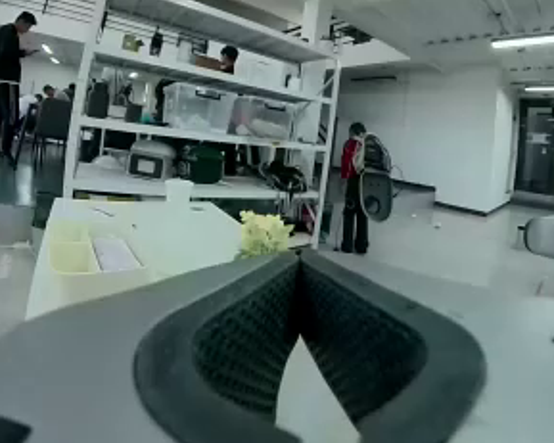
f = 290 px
how far the point at (374, 231) from the point at (497, 139)
Report lengths in m. Number only. 3.23
Which of the point at (497, 139) and the point at (296, 135) is at the front, depth-wise? point at (296, 135)
I want to know how far the point at (455, 93) is from the camera. Report lengths in m. Number only. 4.49
Next, the distance between the point at (415, 173) and the point at (424, 127). Report lengths in m. Number only. 0.94
